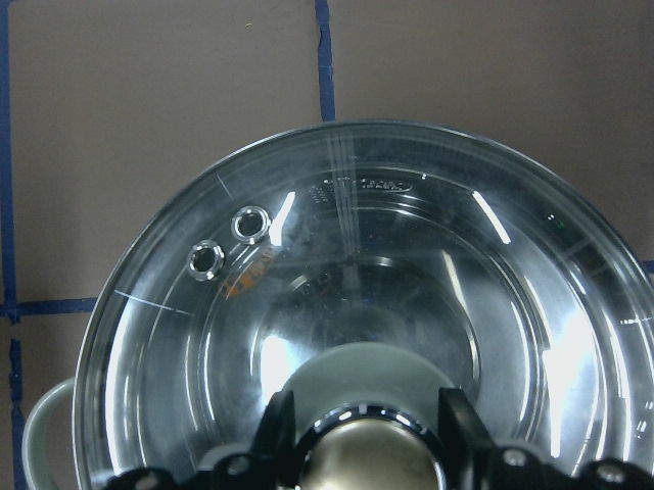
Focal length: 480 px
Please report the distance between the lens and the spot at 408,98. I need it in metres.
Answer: Depth: 0.328 metres.
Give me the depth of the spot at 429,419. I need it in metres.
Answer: Around 0.147 metres.
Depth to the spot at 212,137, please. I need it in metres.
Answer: Roughly 0.339 metres.
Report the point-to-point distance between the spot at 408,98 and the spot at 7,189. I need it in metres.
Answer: My estimate is 0.301 metres.
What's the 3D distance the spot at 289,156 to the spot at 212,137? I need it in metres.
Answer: roughly 0.155 metres
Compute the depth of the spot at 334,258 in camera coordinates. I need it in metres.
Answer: The camera is 0.242 metres from the spot at 334,258.
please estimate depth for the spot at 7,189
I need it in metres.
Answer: It's about 0.352 metres away.
